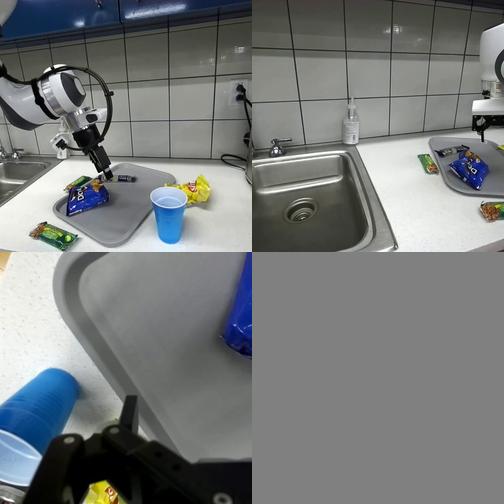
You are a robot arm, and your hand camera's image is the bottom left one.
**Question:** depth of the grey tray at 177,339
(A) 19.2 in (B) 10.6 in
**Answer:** B

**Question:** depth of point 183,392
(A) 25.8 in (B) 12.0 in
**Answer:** B

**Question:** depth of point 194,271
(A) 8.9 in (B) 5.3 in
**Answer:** A

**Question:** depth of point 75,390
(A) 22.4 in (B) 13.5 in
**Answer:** B

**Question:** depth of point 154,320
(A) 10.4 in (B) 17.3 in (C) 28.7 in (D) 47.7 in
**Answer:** A

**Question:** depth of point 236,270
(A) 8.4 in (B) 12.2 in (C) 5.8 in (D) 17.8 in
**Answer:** A

